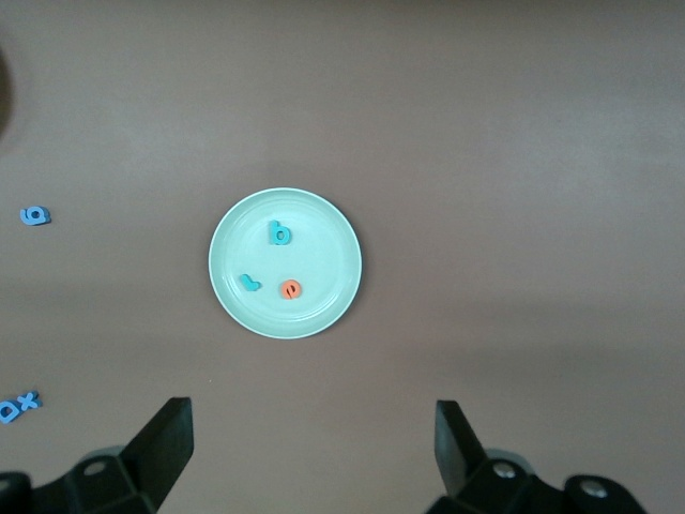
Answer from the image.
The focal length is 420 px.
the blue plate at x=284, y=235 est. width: 199 mm
